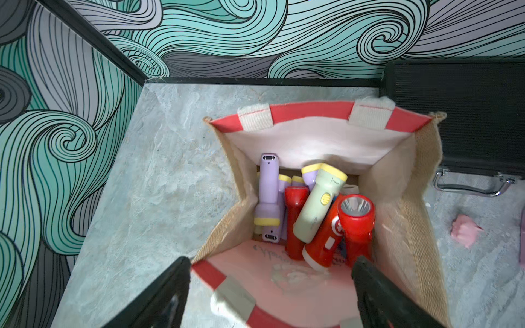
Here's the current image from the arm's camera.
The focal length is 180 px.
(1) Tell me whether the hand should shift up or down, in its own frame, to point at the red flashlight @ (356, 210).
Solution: Down.
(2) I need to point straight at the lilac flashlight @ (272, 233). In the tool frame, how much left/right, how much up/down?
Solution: 0.9 cm to the right and 17.7 cm down.
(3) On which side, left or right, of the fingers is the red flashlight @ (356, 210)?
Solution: Right.
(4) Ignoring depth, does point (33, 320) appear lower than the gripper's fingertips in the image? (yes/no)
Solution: Yes.
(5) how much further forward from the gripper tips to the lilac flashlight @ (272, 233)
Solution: 19.1 cm.
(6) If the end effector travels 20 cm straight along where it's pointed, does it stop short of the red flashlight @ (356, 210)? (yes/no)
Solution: No.
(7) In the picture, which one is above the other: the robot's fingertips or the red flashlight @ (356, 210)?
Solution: The red flashlight @ (356, 210).
